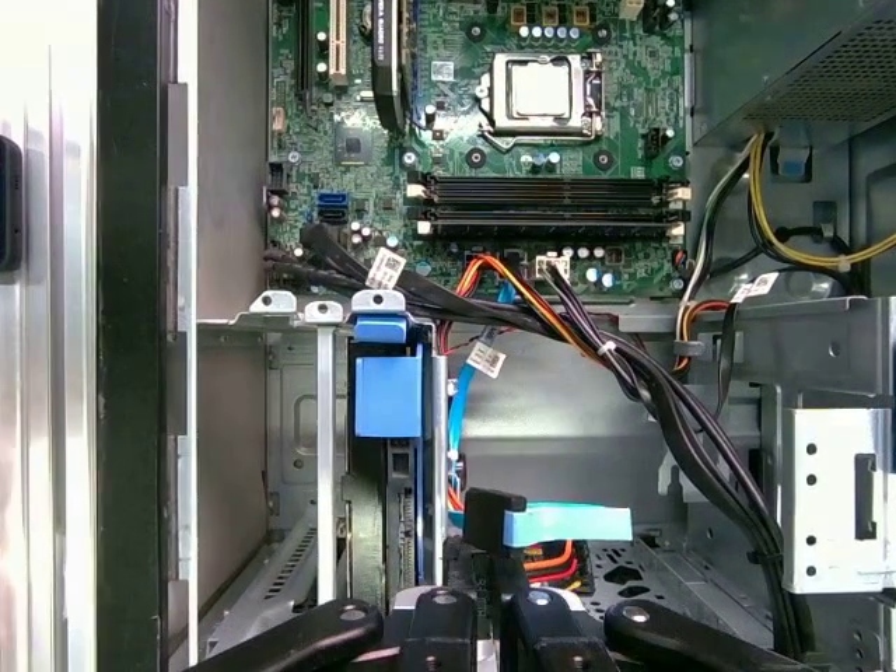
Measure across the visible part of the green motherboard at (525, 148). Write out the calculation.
Actual span ≈ 24.4 cm
Edges: (270, 146), (685, 150)
Apparent span = sqrt((685 - 270)^2 + (150 - 146)^2) = 415 px
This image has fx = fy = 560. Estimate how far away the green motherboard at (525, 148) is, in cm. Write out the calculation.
Depth = focal length * actual span / apparent span = 560 * 24.4 / 415 = 32.9 cm
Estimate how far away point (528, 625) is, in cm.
10.0
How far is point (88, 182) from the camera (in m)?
0.33
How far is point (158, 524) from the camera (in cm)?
16.2
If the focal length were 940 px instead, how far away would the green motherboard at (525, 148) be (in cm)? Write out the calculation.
Depth = focal length * actual span / apparent span = 940 * 24.4 / 415 = 55.3 cm
